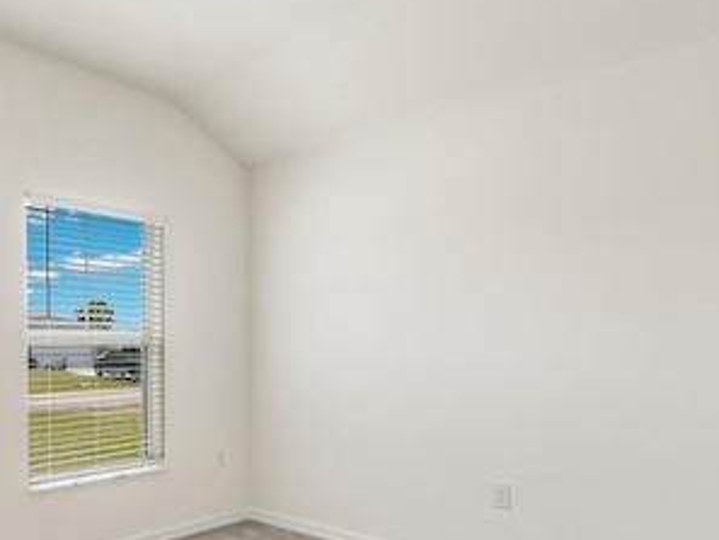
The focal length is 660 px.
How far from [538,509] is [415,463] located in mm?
644

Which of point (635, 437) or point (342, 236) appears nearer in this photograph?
point (635, 437)

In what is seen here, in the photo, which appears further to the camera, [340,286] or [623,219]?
[340,286]

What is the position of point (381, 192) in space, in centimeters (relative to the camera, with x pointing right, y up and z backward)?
(7, 41, -388)

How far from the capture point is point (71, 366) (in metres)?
3.21

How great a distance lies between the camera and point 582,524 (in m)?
3.13

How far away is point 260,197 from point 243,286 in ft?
1.94

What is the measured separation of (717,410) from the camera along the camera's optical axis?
2922mm

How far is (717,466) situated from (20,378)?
9.78 ft

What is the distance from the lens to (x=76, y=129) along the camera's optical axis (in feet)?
10.9

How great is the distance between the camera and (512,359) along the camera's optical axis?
11.1 ft

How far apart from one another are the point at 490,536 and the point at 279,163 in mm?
2476

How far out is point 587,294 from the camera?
3.24m

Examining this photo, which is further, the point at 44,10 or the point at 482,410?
the point at 482,410

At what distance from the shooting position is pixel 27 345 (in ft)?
9.62

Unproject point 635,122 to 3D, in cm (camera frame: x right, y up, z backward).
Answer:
(107, 57, -320)

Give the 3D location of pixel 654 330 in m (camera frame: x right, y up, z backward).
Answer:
(1.15, -0.28, -3.07)

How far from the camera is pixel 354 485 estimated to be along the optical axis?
12.4ft

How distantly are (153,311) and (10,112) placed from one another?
1317mm

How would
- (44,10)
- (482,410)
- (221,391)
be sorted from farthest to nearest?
1. (221,391)
2. (482,410)
3. (44,10)

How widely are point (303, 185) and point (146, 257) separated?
3.51ft

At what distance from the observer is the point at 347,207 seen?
13.1ft

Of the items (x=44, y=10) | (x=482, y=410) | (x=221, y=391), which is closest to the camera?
(x=44, y=10)
